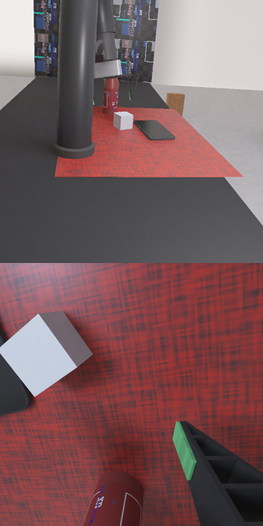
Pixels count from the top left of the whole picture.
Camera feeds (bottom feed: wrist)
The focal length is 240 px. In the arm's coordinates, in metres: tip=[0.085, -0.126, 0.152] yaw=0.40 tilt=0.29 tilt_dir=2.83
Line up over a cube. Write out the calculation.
Cube: at (45, 351)
Spot straight below the gripper: (106, 393)
Gap right in the picture ≈ -0.031 m
Gap up in the picture ≈ 0.041 m
Picture right, in the arm's axes = (cos(yaw), sin(yaw)) = (cos(0.40), sin(0.40)) = (0.921, 0.389)
Picture up, in the arm's axes = (-sin(yaw), cos(yaw)) = (-0.389, 0.921)
Move = gap right · picture right + gap up · picture up = -0.031 · (0.921, 0.389) + 0.041 · (-0.389, 0.921) = (-0.044, 0.026) m
Goal = tip + move = (0.085, -0.126) + (-0.044, 0.026) = (0.041, -0.100) m
Distance to move = √((-0.044)² + 0.026²) = 0.051 m
Lined up before the move (within 0.02 m)? 0.051 ≥ 0.02, so no
